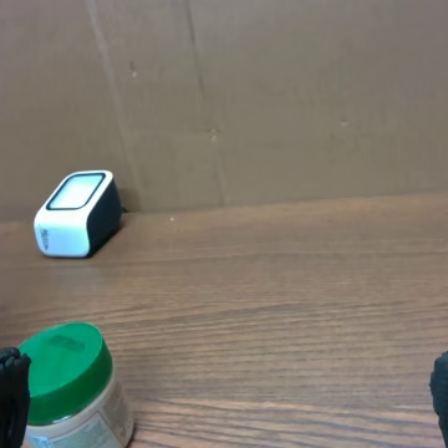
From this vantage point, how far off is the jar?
Roughly 0.244 meters.

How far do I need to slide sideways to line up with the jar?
0.099 meters left.

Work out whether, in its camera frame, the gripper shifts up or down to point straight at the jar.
It's down.

